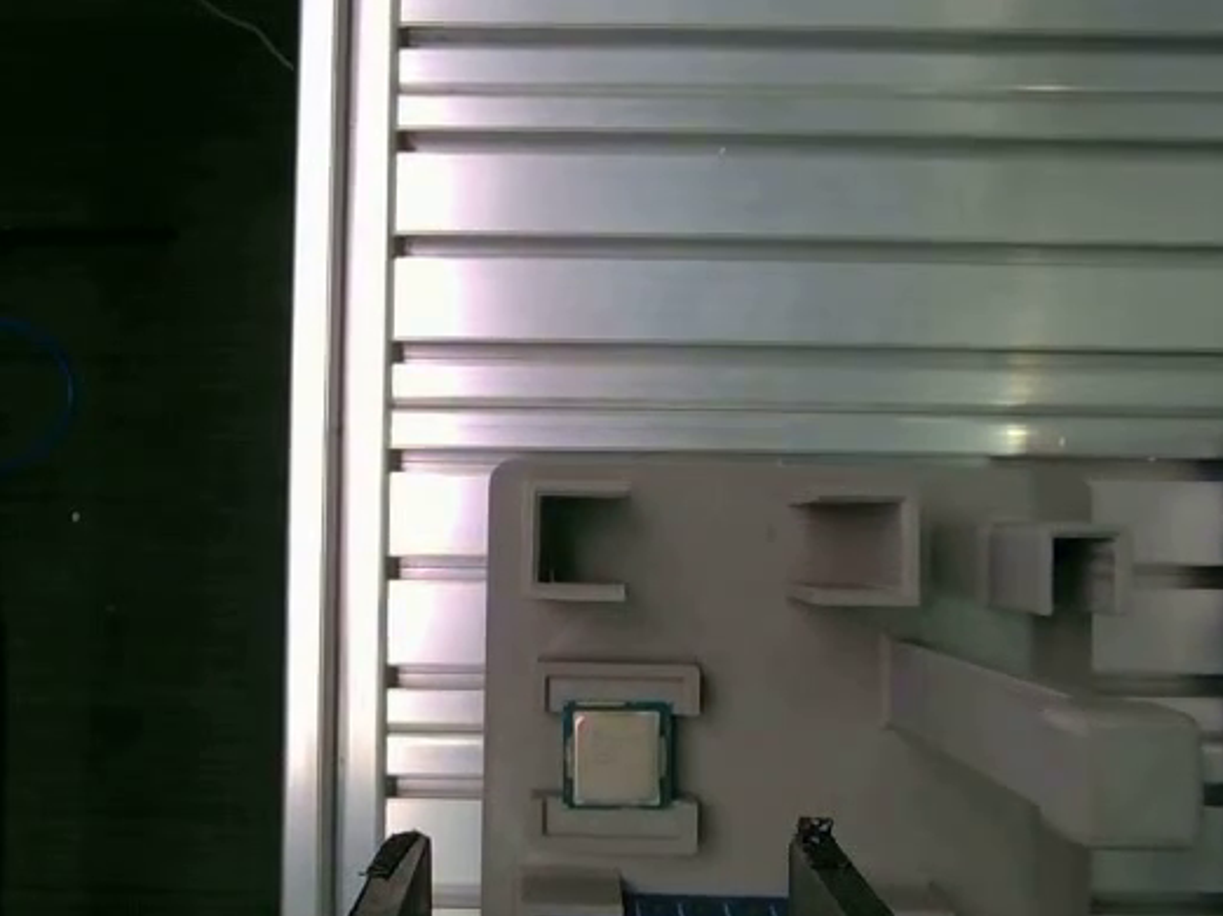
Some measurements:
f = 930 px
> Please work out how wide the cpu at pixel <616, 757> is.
37 millimetres
